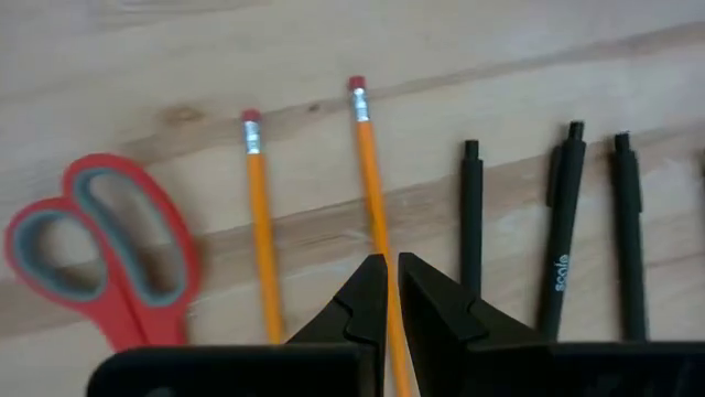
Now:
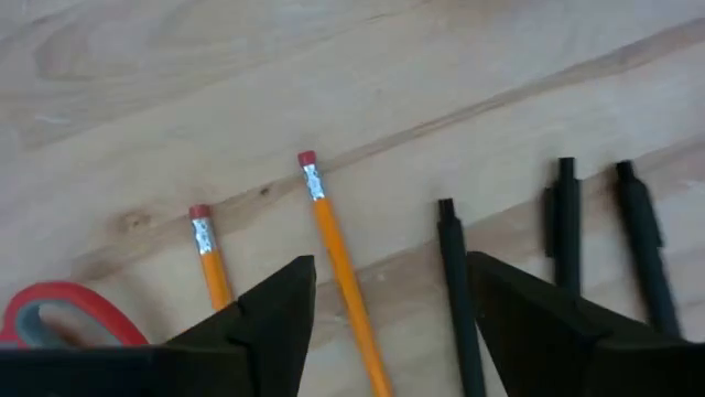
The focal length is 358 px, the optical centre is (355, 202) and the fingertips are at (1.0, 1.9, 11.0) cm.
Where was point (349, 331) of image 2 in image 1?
[370, 248]
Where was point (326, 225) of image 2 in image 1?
[365, 148]
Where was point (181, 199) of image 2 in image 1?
[233, 103]
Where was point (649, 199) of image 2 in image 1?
[637, 170]
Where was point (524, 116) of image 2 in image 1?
[548, 80]
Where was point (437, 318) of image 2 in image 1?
[446, 246]
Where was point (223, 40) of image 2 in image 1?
out of view
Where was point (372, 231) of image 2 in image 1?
[404, 159]
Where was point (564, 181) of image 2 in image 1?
[572, 142]
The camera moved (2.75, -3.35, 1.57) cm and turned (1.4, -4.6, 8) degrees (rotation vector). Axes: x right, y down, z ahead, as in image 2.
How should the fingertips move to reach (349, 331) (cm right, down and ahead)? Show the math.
In image 1: (370, 248)
Lens distortion: small
Without the rotation = (370, 248) rotated by (-1.4, 4.6, -8) degrees = (406, 253)
Disparity in y = 253 - 331 = -78 px
Pixels from centre = 253 - 202 = 51 px
Depth = (focal length * move down - pixels from centre * move ahead) / disparity = (358 * (-3.35) - 51 * 1.57) / (-78) = (-1199.3 - 80.07) / (-78) = -1279.37 / (-78) = 16.4 cm
Right of the camera = (x - centre x) * depth / focal length = (349 - 355) * 16.4 / 358 = -0.3 cm
Down from the camera = (y - centre y) * depth / focal length = (331 - 202) * 16.4 / 358 = 5.9 cm
From the fingertips = (right, down, depth) - fingertips = (-0.3, 5.9, 16.4) - (1.0, 1.9, 11.0) = (-1.3, 4.0, 5.4) cm
Between the fingers? no
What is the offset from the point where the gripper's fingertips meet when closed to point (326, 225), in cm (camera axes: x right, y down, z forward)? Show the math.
In image 1: (365, 148)
Lens distortion: small
Without the rotation = (365, 148) rotated by (-1.4, 4.6, -8) degrees = (387, 154)
Disparity in y = 154 - 225 = -71 px
Pixels from centre = 154 - 202 = -48 px
Depth = (focal length * move down - pixels from centre * move ahead) / disparity = (358 * (-3.35) - (-48) * 1.57) / (-71) = (-1199.3 - (-75.36)) / (-71) = -1123.94 / (-71) = 15.8 cm
Right of the camera = (x - centre x) * depth / focal length = (326 - 355) * 15.8 / 358 = -1.3 cm
Down from the camera = (y - centre y) * depth / focal length = (225 - 202) * 15.8 / 358 = 1.0 cm
From the fingertips = (right, down, depth) - fingertips = (-1.3, 1.0, 15.8) - (1.0, 1.9, 11.0) = (-2.3, -0.9, 4.8) cm
Between the fingers? no
